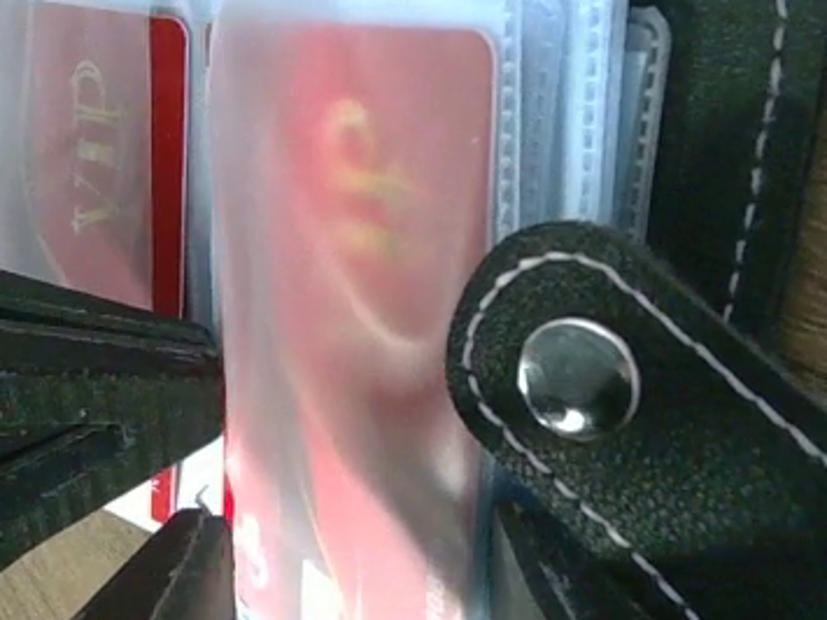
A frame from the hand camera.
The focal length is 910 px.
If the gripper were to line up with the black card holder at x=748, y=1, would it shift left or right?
right
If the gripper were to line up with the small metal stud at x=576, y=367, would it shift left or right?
right
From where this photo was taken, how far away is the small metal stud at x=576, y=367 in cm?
7.2cm
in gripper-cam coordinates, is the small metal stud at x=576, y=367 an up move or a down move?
up
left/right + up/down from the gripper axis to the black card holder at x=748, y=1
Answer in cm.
right 3.2cm; up 5.7cm
